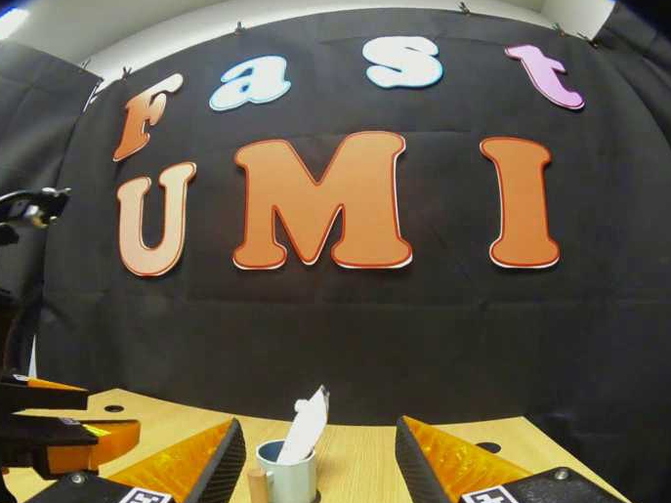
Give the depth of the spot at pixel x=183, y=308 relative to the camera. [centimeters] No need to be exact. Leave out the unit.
65

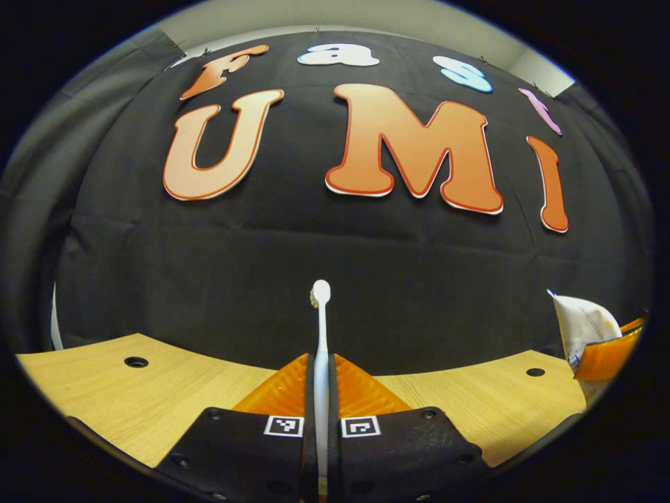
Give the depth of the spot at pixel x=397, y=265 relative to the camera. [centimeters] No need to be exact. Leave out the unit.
39

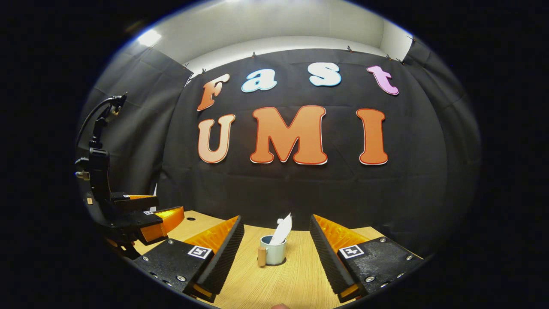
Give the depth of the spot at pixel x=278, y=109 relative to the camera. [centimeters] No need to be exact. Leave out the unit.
62

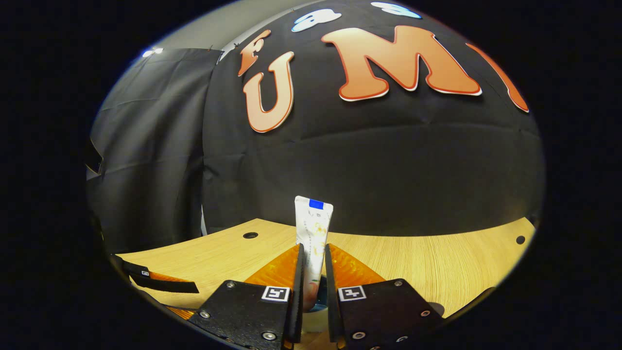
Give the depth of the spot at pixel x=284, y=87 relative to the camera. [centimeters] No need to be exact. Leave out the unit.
40

